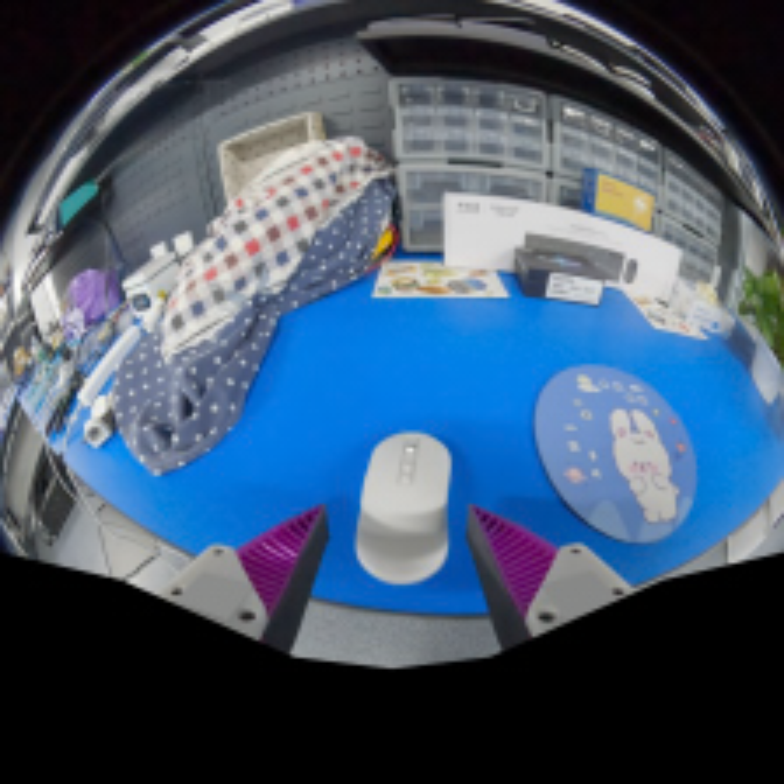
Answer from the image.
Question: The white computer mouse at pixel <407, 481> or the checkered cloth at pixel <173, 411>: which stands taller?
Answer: The checkered cloth is taller.

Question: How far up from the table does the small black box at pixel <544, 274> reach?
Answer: It's 2.1 in tall.

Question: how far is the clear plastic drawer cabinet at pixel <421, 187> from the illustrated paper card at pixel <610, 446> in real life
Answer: approx 20.0 in

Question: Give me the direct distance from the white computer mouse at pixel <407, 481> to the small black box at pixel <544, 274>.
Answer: Looks like 15.0 in.

